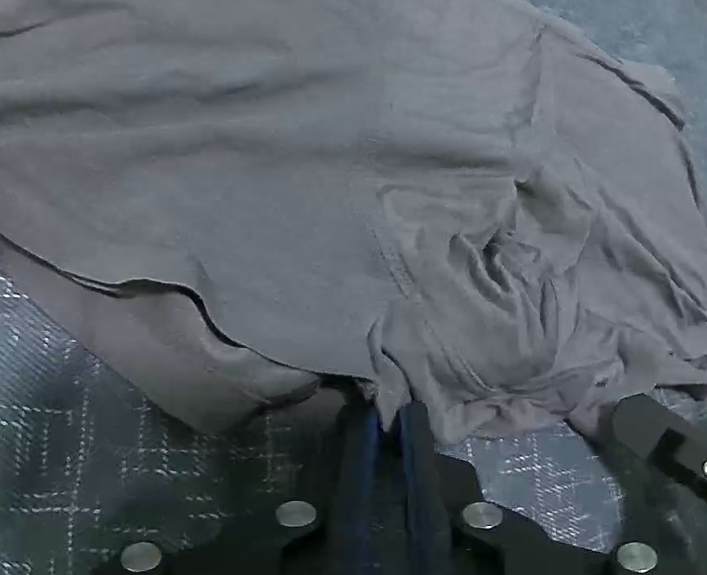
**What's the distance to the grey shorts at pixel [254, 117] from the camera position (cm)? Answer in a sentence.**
Measured from the camera, the grey shorts at pixel [254, 117] is 13.5cm away.

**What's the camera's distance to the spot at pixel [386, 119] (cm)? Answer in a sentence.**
The spot at pixel [386, 119] appears at a camera distance of 15.3cm.

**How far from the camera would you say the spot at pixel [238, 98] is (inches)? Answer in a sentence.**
The estimated depth of the spot at pixel [238, 98] from the camera is 5.3in.

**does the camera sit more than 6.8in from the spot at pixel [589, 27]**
yep

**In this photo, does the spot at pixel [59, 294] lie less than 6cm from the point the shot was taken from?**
nope

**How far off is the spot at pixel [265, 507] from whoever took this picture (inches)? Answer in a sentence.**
The distance from the camera to the spot at pixel [265, 507] is 4.2in.

